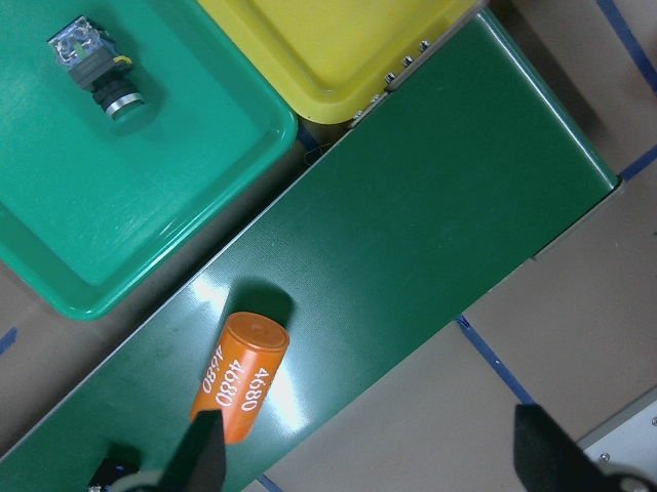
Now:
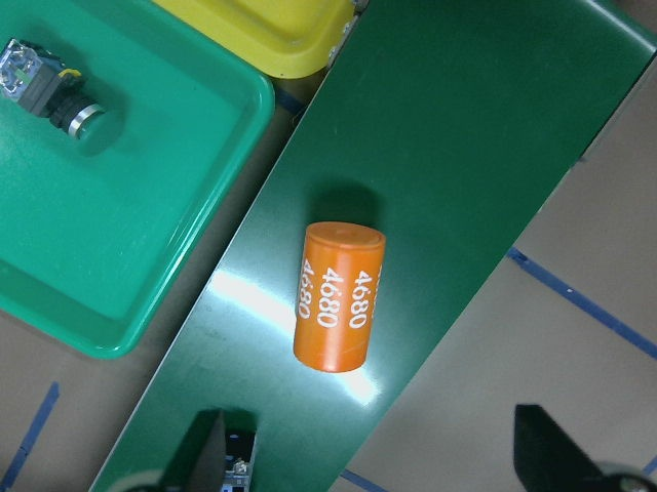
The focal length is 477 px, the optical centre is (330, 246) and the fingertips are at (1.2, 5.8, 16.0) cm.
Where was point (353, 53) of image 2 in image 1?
[373, 128]
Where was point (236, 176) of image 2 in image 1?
[243, 191]
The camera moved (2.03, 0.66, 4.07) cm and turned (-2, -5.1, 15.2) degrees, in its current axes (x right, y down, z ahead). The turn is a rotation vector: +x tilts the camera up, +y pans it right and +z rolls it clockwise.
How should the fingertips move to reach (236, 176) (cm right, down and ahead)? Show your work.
Same point in image 1: (243, 191)
Lens distortion: small
Without the rotation = (243, 191) rotated by (2, 5.1, -15.2) degrees = (272, 194)
Shift in x = 272 - 236 = 36 px
Pixels from centre = 272 - 330 = -58 px
Depth = (focal length * move right - pixels from centre * move ahead) / shift = (477 * 2.03 - (-58) * 4.07) / 36 = (968.31 - (-236.06)) / 36 = 1204.37 / 36 = 33.5 cm
Right of the camera = (x - centre x) * depth / focal length = (236 - 330) * 33.5 / 477 = -6.6 cm
Down from the camera = (y - centre y) * depth / focal length = (176 - 246) * 33.5 / 477 = -4.9 cm
Offset = (right, down, depth) - fingertips = (-6.6, -4.9, 33.5) - (1.2, 5.8, 16.0) = (-7.8, -10.7, 17.5) cm
Would closing now pinch that exact spot? no
